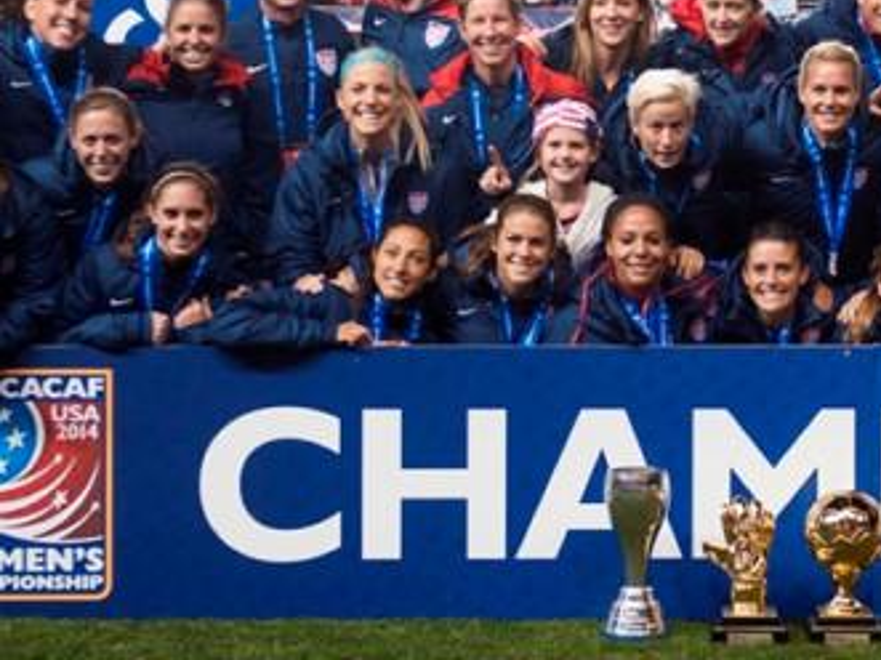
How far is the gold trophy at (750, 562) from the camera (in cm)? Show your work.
Edge pixels: (734, 497), (751, 645)
Actual size ≈ 35.7 cm
Apparent size = √((751 - 734)² + (645 - 497)²) = 149 px
Focal length ≈ 5560 px
Distance = focal length × actual size / apparent size = 5560 × 35.7 / 149 = 1332.2 cm
